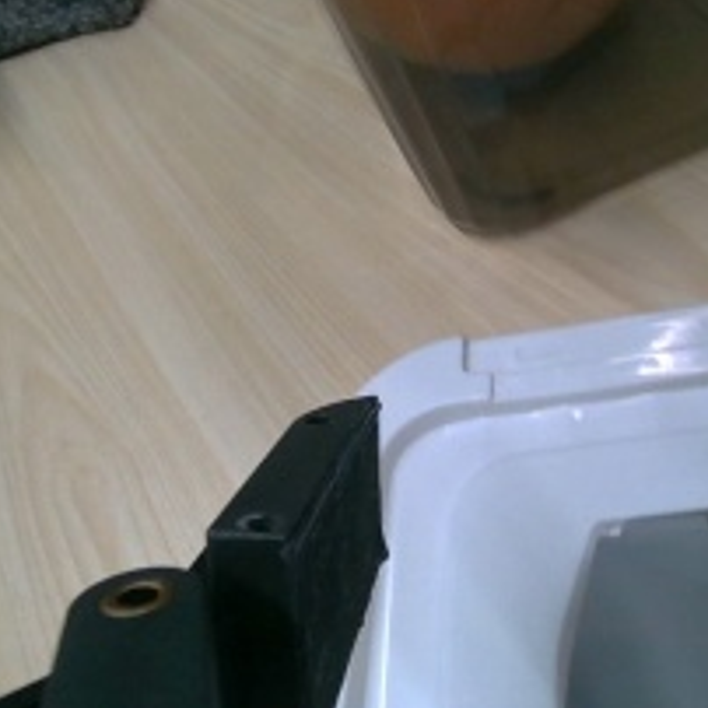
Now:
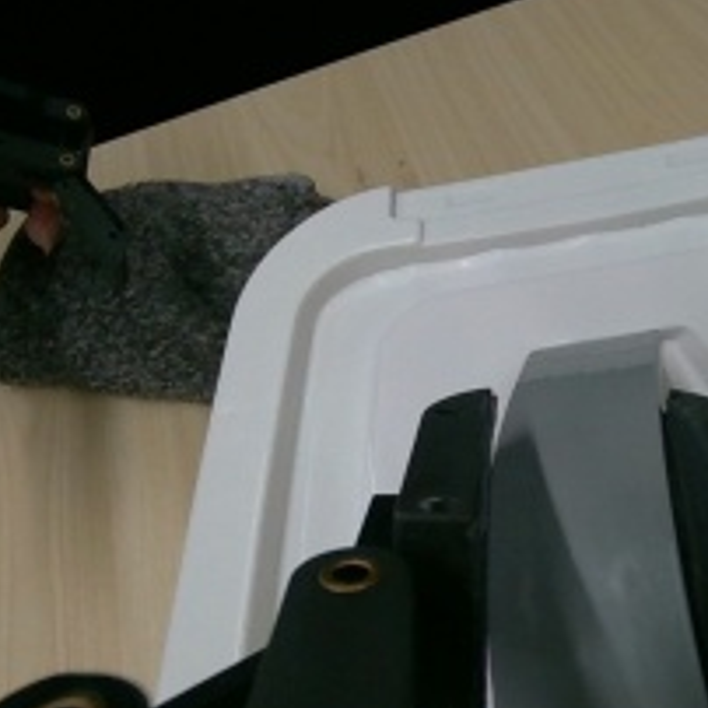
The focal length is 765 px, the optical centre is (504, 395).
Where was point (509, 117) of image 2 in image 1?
out of view
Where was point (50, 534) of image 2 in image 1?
out of view
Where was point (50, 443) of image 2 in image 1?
out of view
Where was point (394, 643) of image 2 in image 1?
on the gripper
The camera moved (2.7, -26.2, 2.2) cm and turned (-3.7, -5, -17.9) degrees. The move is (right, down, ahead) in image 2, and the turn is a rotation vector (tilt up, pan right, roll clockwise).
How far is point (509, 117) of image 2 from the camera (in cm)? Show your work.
Match in image 1: out of view, so can't triangulate
Estimated depth: about 44.2 cm
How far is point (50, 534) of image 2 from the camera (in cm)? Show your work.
Match in image 1: out of view, so can't triangulate
Estimated depth: about 33.3 cm
